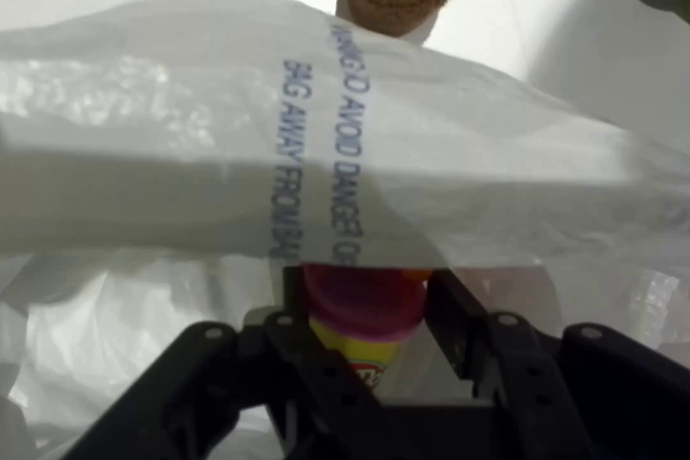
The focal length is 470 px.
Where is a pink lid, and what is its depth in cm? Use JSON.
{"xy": [367, 299], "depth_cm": 15.2}
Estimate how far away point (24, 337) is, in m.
0.217
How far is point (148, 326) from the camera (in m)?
0.213
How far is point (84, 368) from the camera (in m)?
0.220
